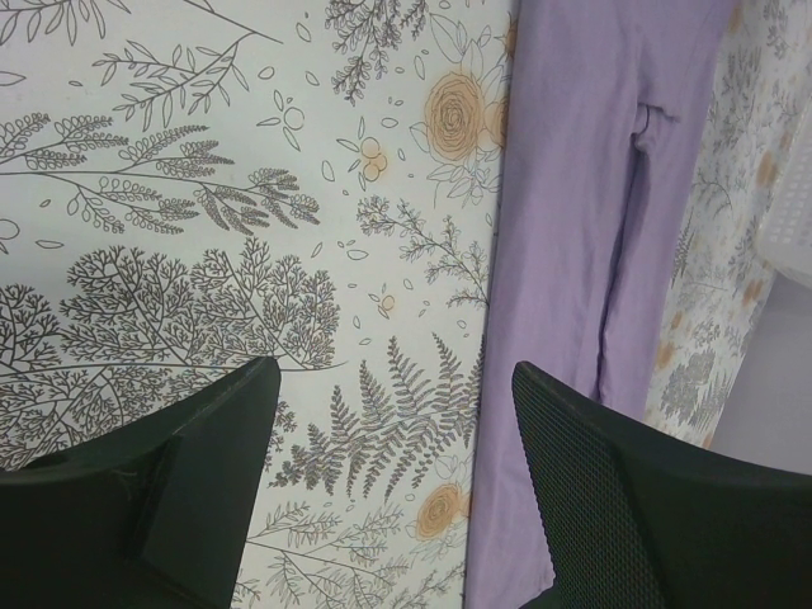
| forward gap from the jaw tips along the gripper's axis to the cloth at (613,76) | 19.6cm |
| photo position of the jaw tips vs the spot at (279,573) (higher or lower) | Higher |
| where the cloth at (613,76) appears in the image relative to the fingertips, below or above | Above |
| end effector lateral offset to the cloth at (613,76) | Right by 12.2cm |
